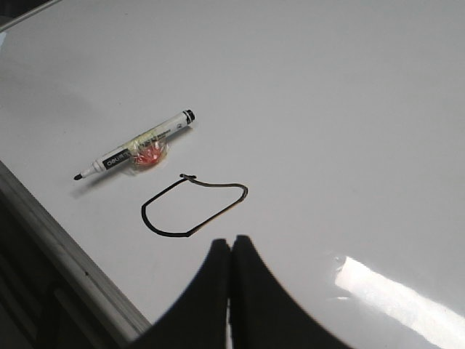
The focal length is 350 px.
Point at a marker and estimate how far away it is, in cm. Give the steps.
Position in the image: (117, 156)
Endpoints: (75, 180), (192, 114)
Size in the image = √((192 - 75)² + (180 - 114)²) = 134 px
Actual size ≈ 13.8 cm
Depth = focal length × actual size / size in the image = 350 × 13.8 / 134 = 36.0 cm
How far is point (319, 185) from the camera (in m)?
0.339
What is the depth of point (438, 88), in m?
0.400
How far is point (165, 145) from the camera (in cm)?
39.0
